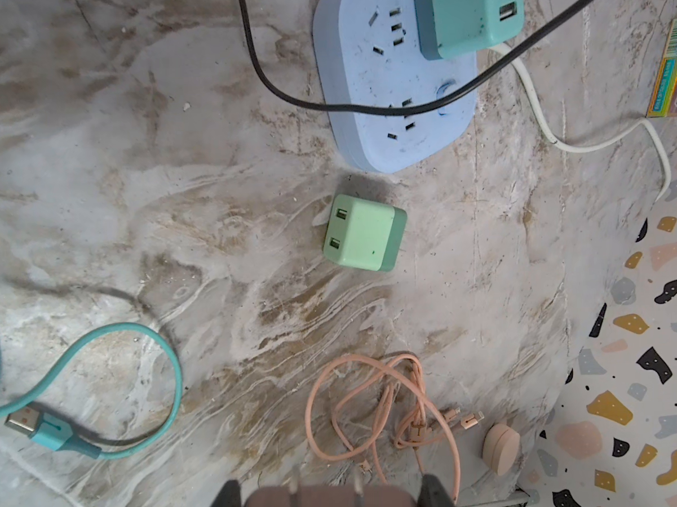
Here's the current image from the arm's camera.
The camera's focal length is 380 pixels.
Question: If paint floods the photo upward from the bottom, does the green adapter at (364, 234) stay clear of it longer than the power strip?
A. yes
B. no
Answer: B.

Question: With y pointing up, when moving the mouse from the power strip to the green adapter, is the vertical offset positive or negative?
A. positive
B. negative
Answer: B.

